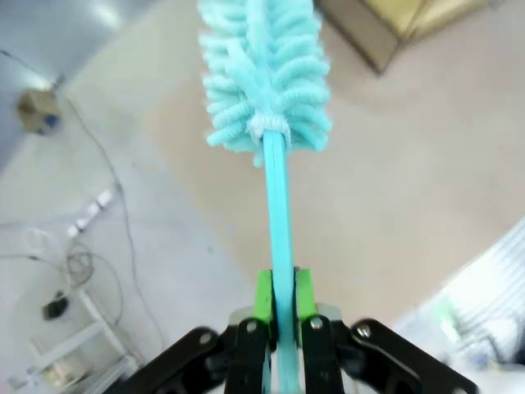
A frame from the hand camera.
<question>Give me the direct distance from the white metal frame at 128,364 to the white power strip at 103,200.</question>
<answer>96.1 centimetres</answer>
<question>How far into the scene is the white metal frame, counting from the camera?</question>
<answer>143.0 centimetres</answer>
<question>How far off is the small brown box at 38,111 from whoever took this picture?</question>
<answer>137.1 centimetres</answer>
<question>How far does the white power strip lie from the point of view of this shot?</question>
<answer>150.6 centimetres</answer>
